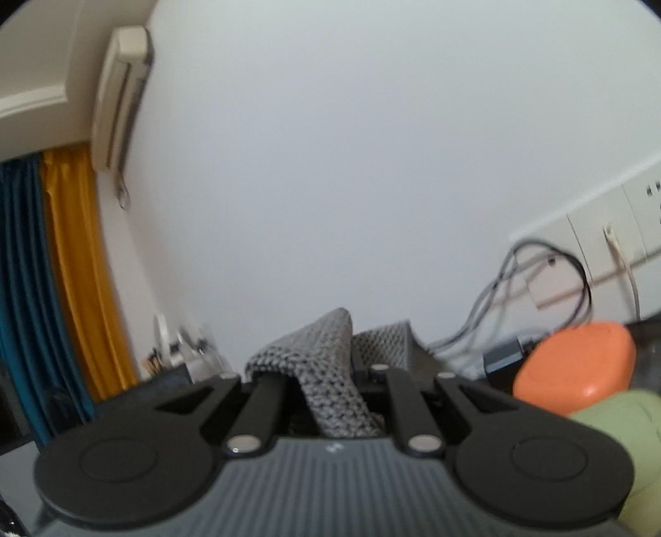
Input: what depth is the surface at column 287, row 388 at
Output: About 8.1 cm.
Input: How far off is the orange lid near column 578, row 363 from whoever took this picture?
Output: I'd estimate 21.7 cm.
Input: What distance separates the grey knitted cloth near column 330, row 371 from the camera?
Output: I'd say 8.5 cm.
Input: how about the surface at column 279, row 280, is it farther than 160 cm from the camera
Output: no
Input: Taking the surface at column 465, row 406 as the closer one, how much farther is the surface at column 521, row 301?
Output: About 27.4 cm.
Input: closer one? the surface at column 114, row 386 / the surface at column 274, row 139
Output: The surface at column 274, row 139 is nearer.
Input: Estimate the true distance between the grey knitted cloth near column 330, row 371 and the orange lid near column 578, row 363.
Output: Around 27.2 cm, point to point.
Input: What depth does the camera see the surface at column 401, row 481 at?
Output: Close to 4.5 cm.
